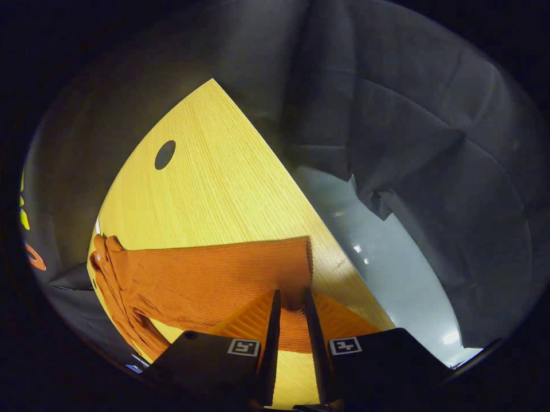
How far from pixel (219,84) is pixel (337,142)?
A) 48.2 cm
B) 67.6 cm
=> A
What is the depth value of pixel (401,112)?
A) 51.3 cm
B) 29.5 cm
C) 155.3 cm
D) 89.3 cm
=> B
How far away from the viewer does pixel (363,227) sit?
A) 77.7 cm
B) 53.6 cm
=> A
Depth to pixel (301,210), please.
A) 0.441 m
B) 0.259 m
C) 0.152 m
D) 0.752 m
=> C
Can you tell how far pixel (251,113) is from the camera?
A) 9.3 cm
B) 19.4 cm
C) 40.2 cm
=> C
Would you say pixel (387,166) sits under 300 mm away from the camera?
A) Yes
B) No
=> B
